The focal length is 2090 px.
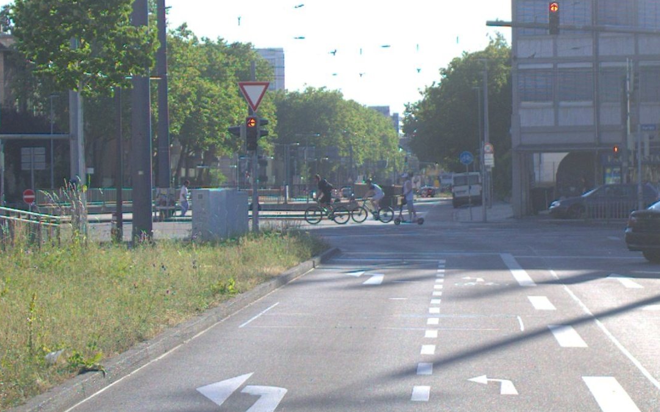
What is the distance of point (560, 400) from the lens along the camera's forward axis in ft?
48.5

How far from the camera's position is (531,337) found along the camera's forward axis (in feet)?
67.1

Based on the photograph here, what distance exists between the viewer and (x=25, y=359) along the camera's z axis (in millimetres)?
15224

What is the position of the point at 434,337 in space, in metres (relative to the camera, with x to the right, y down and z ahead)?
(1.02, 1.27, 20.41)

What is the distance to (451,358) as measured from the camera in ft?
59.6

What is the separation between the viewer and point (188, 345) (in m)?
18.7

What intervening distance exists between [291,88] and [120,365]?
35.3 meters

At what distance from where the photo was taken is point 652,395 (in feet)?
50.1

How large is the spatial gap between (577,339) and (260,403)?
6.68 m

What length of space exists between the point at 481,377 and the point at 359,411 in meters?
2.62

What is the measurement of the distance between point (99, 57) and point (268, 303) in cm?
678

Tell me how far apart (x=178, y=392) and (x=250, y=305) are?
8.93m

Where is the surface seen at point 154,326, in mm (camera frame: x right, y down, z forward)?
(-1572, 1077, 18771)

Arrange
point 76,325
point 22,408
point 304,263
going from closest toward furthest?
point 22,408, point 76,325, point 304,263

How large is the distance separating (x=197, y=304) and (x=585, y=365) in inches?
253

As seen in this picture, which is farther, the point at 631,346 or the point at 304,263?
the point at 304,263

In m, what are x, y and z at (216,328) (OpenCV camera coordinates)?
(-1.13, 1.21, 20.84)

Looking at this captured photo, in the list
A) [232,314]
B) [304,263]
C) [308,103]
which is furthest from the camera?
[308,103]

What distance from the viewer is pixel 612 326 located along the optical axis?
880 inches

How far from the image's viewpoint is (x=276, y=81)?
51.1 metres

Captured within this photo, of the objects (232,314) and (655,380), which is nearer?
(655,380)

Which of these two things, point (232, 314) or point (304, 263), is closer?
point (232, 314)

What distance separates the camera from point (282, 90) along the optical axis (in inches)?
2012
